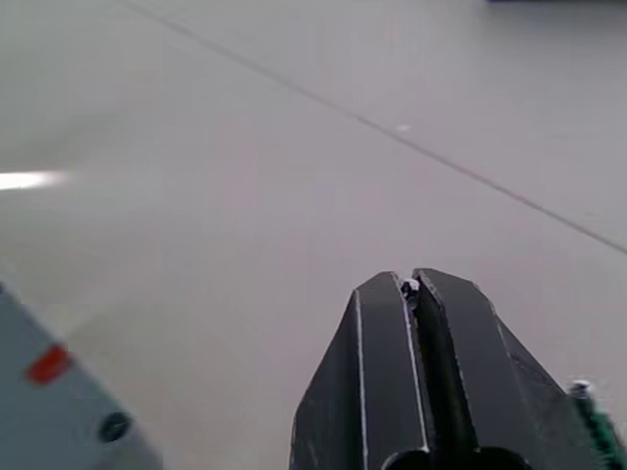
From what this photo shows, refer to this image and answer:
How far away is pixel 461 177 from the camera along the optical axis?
0.271m

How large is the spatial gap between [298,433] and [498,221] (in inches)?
7.89

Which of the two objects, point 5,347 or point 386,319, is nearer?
point 386,319

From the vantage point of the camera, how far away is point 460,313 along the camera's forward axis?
74 millimetres

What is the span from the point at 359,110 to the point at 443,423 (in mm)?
271

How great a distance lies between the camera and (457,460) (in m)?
0.060

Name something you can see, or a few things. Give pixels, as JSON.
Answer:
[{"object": "pale table", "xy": [251, 147]}]

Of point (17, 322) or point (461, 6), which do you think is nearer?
point (17, 322)

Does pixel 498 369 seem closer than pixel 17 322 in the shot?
Yes

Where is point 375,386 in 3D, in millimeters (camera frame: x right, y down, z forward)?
(7, 17, 64)

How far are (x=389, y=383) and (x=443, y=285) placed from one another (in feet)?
0.071

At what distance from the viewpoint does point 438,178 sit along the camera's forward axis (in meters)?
0.273

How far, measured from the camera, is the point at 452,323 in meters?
0.072

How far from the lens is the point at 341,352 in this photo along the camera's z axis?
7.2cm

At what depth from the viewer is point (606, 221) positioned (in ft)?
0.787

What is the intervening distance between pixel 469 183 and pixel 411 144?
4.2cm

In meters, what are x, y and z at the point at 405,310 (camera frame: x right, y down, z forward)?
(0.012, 0.010, 0.077)

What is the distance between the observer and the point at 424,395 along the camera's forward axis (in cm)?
6.4
